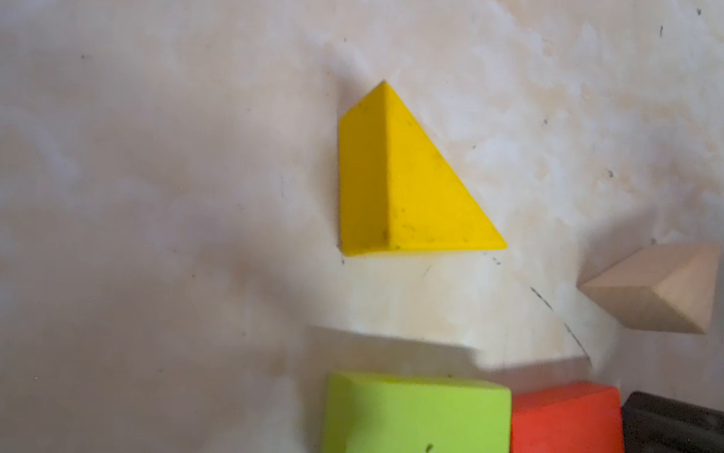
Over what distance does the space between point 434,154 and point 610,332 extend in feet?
0.440

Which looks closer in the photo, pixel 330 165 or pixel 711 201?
pixel 330 165

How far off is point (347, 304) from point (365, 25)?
8.8 cm

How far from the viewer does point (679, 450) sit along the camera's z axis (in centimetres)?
15.1

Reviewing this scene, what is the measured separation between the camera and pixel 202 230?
108 millimetres

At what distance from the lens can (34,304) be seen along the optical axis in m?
0.088

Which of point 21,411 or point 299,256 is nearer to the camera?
point 21,411

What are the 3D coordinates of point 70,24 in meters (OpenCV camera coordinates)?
(-0.072, -0.046, 0.099)

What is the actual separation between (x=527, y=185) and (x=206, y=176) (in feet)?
0.412

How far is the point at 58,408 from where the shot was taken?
87mm

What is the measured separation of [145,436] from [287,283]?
0.051 m

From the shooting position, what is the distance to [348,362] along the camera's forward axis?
124 mm

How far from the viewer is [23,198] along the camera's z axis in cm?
8.9

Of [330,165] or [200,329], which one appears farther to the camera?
[330,165]

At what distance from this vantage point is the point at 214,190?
0.111m

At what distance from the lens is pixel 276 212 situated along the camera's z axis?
119 mm

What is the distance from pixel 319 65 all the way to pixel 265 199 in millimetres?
45

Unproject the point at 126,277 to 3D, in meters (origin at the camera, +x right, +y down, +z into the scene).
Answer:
(-0.059, 0.012, 0.098)

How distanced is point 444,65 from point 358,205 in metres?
0.072

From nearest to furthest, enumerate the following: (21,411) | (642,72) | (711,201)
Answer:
(21,411) → (642,72) → (711,201)

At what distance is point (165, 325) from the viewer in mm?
100

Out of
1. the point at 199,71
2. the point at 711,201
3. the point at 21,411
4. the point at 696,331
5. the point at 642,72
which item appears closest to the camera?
the point at 21,411

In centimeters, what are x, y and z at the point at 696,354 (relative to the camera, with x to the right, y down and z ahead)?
(17.3, 6.3, 22.3)
